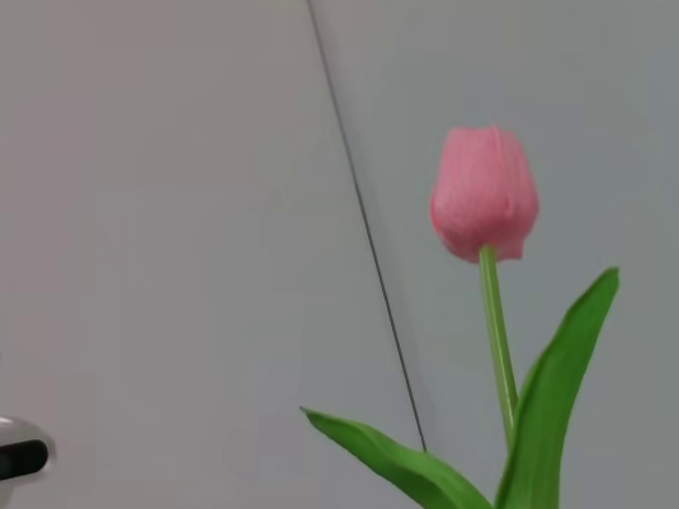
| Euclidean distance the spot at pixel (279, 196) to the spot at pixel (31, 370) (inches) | 9.3 |
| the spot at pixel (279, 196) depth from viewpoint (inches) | 25.7 |
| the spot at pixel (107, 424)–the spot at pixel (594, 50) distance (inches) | 17.7 |
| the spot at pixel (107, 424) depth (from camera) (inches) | 23.8 |
